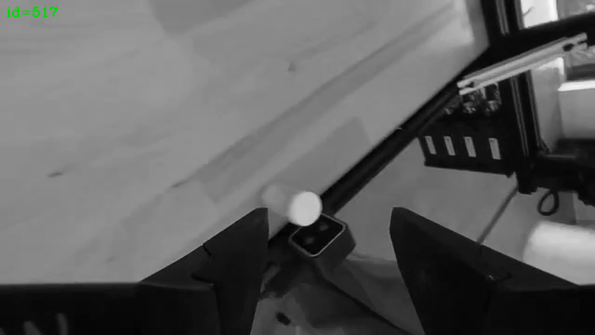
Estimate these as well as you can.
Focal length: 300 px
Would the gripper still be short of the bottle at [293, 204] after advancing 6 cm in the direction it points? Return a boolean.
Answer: true
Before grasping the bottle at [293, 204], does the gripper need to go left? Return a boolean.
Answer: true
